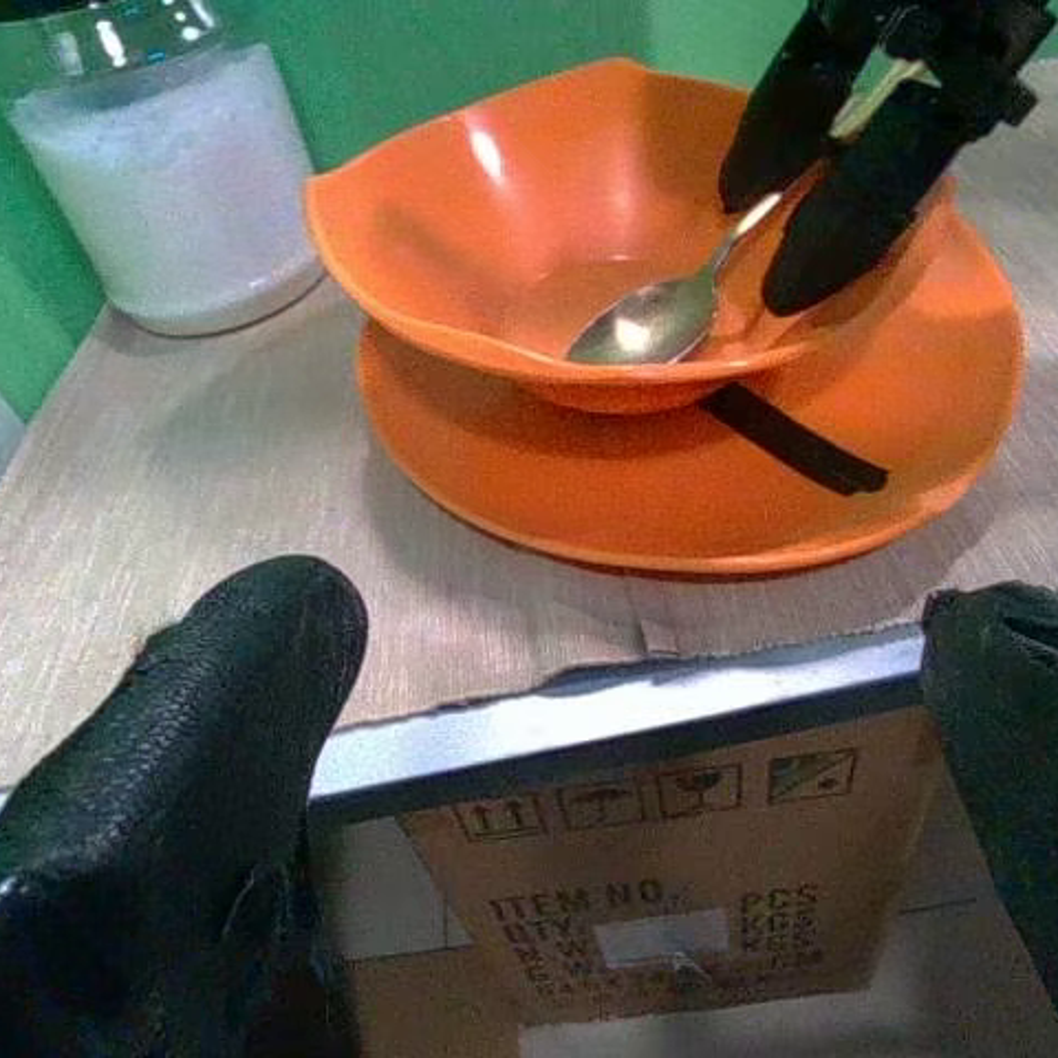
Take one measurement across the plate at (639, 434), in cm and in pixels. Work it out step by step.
True size ≈ 18.5 cm
Endpoints: (408, 477), (1021, 364)
Apparent size = sqrt((1021 - 408)^2 + (477 - 364)^2) = 623 px
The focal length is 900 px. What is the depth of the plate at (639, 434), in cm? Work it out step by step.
Depth = focal length * true size / apparent size = 900 * 18.5 / 623 = 26.7 cm
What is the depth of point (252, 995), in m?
0.072
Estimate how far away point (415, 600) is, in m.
0.253
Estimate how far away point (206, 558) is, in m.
0.280
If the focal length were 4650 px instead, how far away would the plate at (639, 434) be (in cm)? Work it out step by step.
Depth = focal length * true size / apparent size = 4650 * 18.5 / 623 = 138.1 cm
